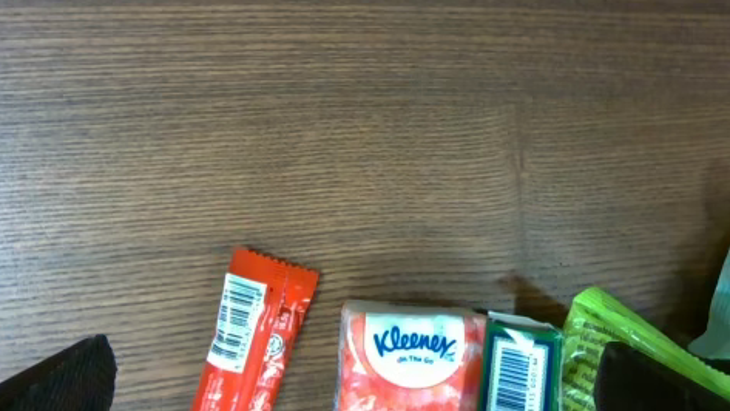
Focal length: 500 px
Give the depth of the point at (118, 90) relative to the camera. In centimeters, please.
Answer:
19.2 centimeters
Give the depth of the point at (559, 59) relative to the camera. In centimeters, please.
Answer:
22.7 centimeters
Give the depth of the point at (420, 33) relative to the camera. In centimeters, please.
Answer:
21.6 centimeters
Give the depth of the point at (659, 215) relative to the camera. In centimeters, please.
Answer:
23.3 centimeters
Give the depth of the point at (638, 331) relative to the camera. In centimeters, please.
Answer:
19.0 centimeters
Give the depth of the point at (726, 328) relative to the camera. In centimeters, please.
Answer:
21.7 centimeters
